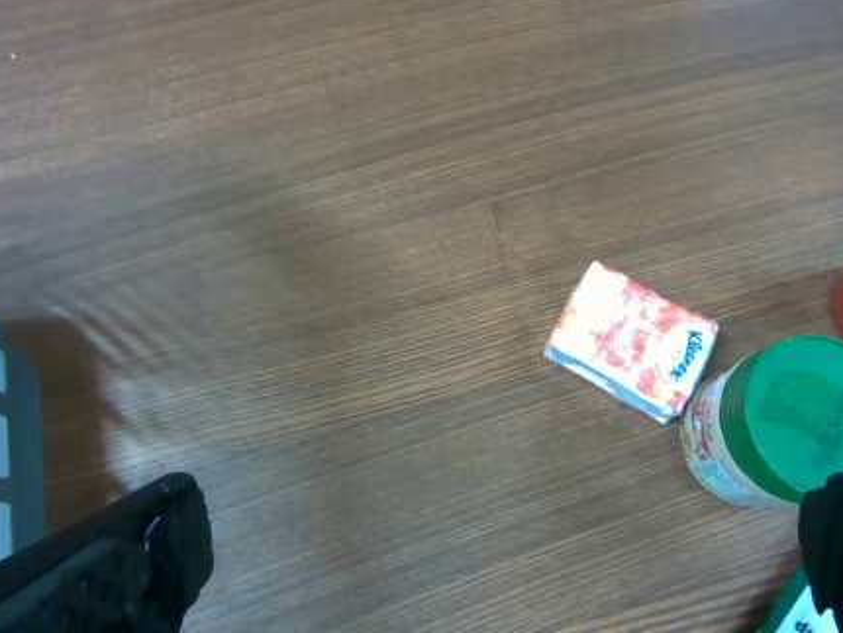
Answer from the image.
the small red-and-white tissue packet fingertip range ... 22.7cm
